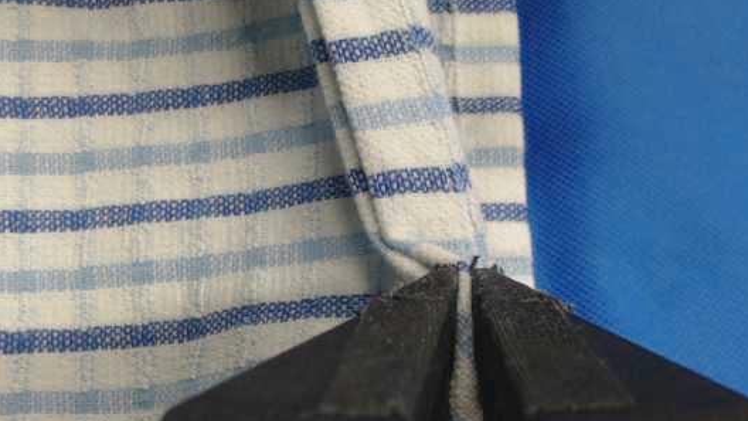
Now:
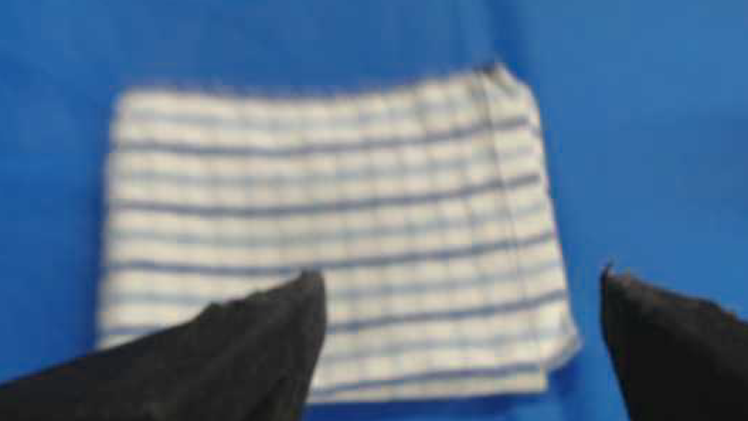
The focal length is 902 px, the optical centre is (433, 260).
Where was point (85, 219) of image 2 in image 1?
out of view
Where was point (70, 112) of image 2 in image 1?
out of view
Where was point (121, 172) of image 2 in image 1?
out of view
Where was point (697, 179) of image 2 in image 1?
out of view
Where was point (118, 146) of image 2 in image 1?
out of view
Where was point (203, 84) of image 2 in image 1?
out of view
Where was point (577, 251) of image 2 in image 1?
[606, 170]
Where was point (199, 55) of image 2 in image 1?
out of view
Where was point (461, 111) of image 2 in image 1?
out of view
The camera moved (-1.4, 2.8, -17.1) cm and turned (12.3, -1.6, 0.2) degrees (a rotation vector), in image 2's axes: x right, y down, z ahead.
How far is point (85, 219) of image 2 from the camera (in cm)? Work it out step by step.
In image 1: out of view, so can't triangulate
Estimated depth ≈ 39.0 cm
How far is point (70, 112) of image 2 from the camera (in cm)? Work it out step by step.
In image 1: out of view, so can't triangulate
Estimated depth ≈ 41.4 cm
